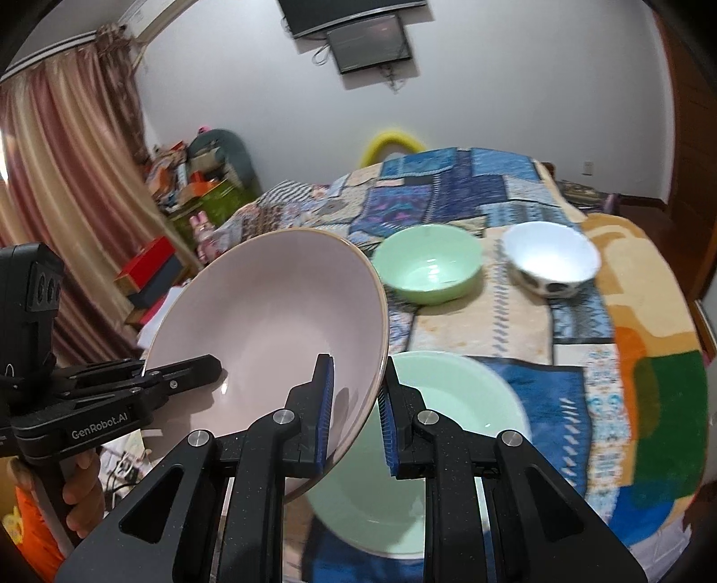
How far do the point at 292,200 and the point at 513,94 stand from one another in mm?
1321

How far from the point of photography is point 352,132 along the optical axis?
4.589 ft

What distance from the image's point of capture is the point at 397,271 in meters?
0.39

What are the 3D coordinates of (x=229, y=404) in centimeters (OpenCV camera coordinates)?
(-7.7, 6.7, 15.5)

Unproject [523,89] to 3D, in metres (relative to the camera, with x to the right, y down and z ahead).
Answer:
(0.933, -1.129, 0.953)

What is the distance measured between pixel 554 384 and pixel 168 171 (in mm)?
2083

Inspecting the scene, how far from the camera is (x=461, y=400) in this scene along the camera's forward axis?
225 millimetres

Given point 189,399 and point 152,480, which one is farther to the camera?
point 189,399

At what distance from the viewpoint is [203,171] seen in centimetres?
145.9

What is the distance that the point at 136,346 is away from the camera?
1321mm

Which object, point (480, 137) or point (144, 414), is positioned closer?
point (144, 414)

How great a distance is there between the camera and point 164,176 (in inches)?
55.51

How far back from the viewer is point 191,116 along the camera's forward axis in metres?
1.41

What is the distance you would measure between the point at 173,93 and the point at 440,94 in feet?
5.91

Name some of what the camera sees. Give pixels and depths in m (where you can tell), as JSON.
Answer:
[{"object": "pale green plate", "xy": [388, 501], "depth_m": 0.181}, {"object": "wall-mounted screen", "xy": [371, 40]}, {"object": "white bowl", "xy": [551, 258], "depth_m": 0.327}, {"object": "green bowl", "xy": [427, 265], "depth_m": 0.394}, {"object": "bed", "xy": [515, 314], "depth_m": 0.278}]

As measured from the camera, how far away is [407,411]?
3.23 inches

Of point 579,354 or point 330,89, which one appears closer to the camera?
point 579,354

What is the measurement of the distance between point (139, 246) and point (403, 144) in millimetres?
1734
